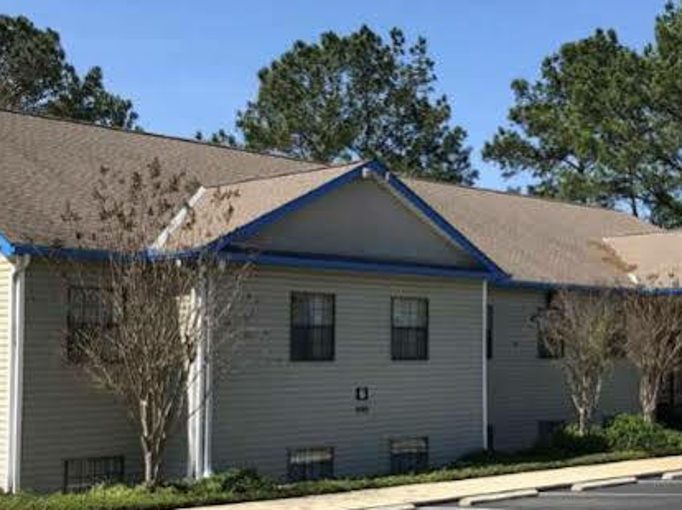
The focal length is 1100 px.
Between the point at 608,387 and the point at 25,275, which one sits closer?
the point at 25,275

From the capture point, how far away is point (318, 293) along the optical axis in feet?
66.8

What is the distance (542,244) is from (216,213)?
40.6ft

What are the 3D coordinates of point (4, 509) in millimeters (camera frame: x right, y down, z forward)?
(-4840, 3670, 16041)

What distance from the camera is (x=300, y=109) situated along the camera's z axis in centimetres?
5393

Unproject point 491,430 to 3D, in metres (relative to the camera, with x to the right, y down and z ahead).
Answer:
(3.49, 4.06, 25.18)

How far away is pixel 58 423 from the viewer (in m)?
18.0

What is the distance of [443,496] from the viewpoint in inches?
694

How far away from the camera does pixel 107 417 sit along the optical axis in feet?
61.2

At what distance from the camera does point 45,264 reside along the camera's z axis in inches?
716

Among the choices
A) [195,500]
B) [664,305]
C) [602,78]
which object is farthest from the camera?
[602,78]

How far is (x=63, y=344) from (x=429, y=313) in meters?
7.41

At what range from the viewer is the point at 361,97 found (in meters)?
54.5

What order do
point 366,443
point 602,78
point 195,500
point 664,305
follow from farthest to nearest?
1. point 602,78
2. point 664,305
3. point 366,443
4. point 195,500

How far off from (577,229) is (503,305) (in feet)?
26.6

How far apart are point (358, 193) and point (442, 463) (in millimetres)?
5739

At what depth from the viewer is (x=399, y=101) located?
5496cm

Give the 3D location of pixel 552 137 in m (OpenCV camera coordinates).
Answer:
(10.27, -5.71, 53.34)

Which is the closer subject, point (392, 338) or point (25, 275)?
point (25, 275)

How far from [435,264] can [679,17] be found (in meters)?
27.8

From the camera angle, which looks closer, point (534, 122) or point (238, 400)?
point (238, 400)

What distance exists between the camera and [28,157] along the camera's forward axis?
21.7m

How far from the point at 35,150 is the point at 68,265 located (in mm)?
4749
